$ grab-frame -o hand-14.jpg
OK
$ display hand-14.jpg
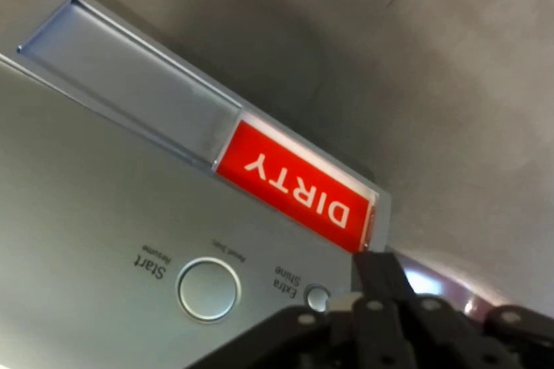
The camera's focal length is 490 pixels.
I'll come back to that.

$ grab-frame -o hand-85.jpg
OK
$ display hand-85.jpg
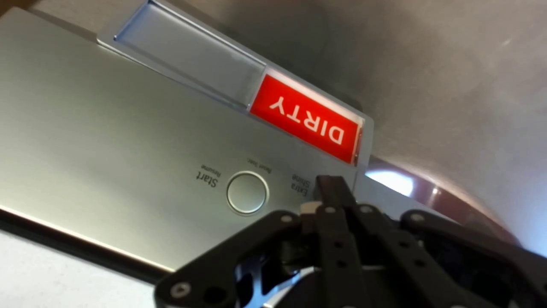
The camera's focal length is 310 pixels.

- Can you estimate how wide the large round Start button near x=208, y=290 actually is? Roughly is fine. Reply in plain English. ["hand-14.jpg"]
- Probably around 2 centimeters.
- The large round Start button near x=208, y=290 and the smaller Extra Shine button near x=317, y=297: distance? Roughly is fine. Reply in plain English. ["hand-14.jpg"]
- Somewhere around 5 centimeters.
